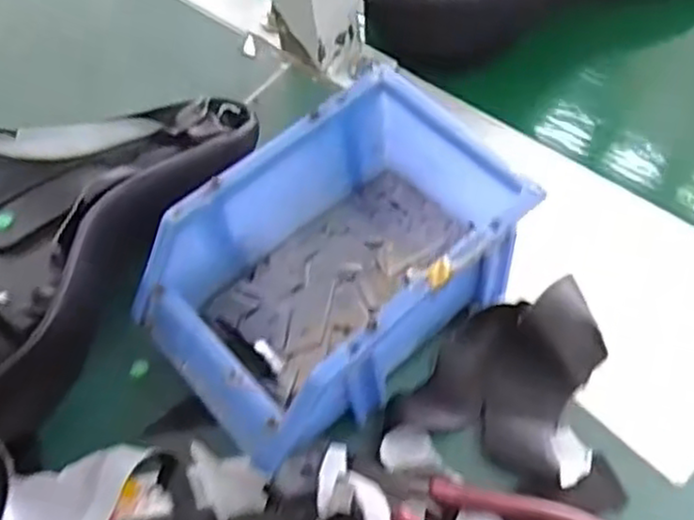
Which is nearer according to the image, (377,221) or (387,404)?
(387,404)

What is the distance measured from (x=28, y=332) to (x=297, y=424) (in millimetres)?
127

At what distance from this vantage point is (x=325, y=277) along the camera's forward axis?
39.8 centimetres

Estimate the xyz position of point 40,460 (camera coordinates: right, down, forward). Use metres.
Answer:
(-0.150, 0.099, 0.365)

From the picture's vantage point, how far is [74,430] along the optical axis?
14.81 inches

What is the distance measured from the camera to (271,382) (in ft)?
1.216

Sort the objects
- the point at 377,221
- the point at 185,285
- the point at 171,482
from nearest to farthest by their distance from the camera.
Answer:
the point at 171,482
the point at 185,285
the point at 377,221

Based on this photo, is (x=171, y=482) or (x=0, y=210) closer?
(x=171, y=482)

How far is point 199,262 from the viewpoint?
374 millimetres

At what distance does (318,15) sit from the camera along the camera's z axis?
0.453 meters

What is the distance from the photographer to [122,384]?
39.2 cm

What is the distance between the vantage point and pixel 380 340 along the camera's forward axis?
1.011ft

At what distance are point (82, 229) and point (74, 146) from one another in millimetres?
69

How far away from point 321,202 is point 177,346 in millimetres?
118

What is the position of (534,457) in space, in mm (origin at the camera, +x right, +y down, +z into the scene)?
(88, 92, 335)

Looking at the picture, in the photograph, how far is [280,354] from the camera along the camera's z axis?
1.228 ft

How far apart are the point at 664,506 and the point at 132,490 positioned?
9.69 inches

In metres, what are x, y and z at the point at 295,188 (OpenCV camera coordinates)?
(-0.028, -0.039, 0.394)

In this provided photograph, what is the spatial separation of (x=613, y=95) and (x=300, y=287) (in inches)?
30.10

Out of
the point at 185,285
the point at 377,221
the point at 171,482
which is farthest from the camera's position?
the point at 377,221

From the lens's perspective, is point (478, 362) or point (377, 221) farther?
point (377, 221)

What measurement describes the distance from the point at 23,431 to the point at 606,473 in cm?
27.8

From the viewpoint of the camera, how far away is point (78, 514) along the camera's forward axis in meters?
0.342
